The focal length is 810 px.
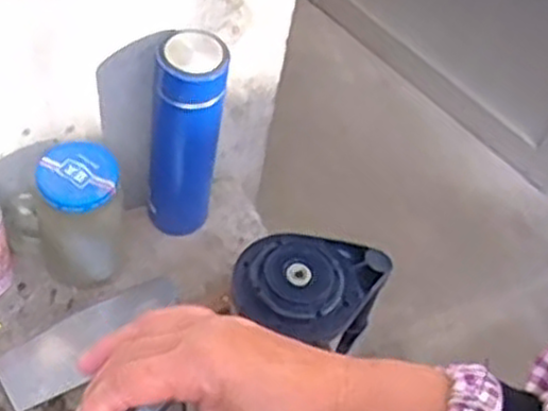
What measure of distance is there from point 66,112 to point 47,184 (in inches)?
2.99

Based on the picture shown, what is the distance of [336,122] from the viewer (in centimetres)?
187.1

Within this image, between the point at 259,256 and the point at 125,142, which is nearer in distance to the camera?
the point at 259,256

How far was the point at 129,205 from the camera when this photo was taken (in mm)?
850

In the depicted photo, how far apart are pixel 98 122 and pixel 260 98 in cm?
18.4

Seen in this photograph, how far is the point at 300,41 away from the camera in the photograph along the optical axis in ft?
6.967

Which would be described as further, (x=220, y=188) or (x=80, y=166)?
(x=220, y=188)

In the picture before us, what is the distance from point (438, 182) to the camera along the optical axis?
72.90 inches

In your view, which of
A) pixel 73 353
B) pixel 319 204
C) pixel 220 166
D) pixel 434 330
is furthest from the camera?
pixel 319 204

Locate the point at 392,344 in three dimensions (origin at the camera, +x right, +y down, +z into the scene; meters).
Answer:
(0.215, 0.258, 1.542)

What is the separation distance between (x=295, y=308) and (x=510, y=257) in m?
1.228

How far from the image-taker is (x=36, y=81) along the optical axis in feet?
2.325

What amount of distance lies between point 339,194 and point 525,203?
0.395m

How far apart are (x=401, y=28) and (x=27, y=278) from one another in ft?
4.687

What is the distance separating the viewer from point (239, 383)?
0.361m

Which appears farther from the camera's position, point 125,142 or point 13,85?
point 125,142

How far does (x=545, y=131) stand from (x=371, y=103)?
429 mm

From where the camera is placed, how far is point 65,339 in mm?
786

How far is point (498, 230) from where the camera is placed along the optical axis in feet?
6.001

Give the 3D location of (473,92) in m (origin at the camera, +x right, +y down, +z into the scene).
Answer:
(0.439, -0.251, 1.926)

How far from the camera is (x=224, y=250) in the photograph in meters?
0.871

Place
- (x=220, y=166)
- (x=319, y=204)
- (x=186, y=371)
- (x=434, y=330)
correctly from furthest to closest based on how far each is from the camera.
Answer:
1. (x=319, y=204)
2. (x=434, y=330)
3. (x=220, y=166)
4. (x=186, y=371)

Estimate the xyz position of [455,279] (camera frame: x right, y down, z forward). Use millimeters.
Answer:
(360, 152, 1713)
